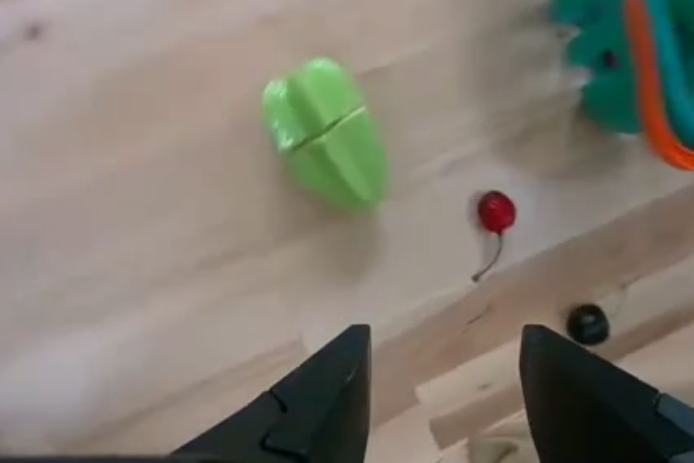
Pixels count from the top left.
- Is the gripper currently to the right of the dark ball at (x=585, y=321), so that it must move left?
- no
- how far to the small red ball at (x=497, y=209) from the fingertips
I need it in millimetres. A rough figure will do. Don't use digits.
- two hundred three millimetres
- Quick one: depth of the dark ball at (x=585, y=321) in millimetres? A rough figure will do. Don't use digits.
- three hundred twenty millimetres
